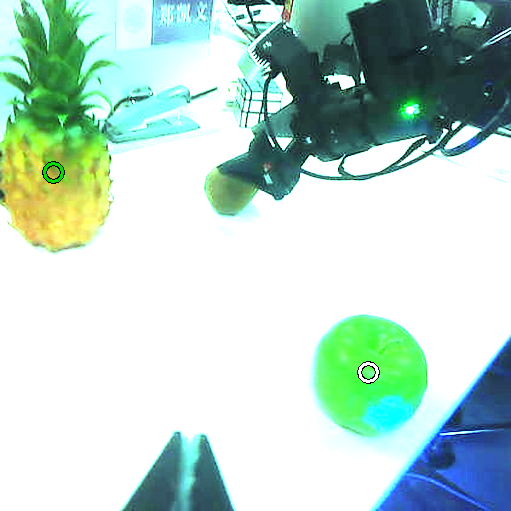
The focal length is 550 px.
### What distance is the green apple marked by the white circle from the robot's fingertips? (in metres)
It's 0.290 m.

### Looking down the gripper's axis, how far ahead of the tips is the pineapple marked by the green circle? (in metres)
Estimated 0.364 m.

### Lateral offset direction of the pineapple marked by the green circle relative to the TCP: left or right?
It's left for the pineapple marked by the green circle.

